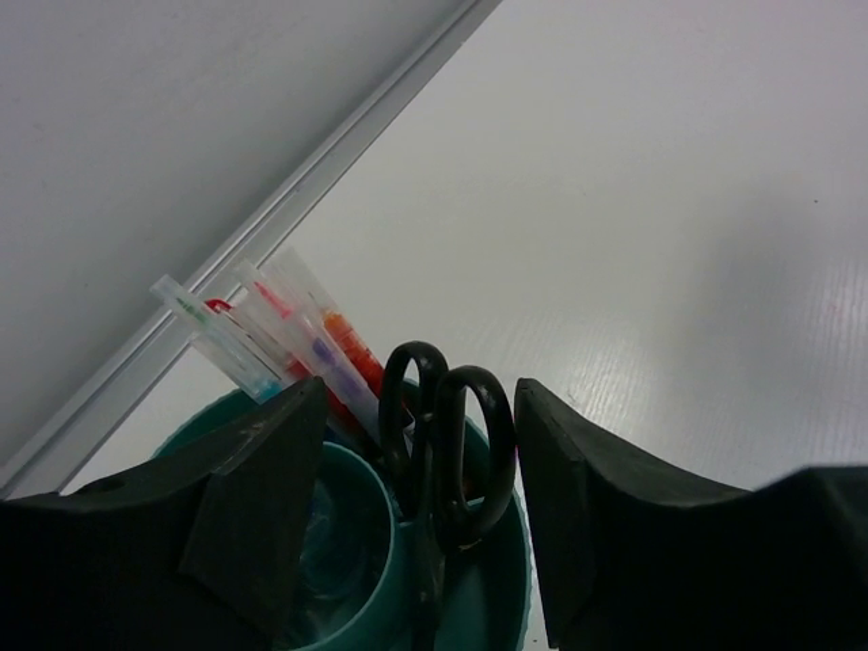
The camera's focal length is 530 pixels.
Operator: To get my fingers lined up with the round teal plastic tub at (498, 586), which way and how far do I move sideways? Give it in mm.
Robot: 27 mm right
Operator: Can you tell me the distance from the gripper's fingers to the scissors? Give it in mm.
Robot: 30 mm
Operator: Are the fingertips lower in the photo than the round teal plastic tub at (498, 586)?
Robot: no
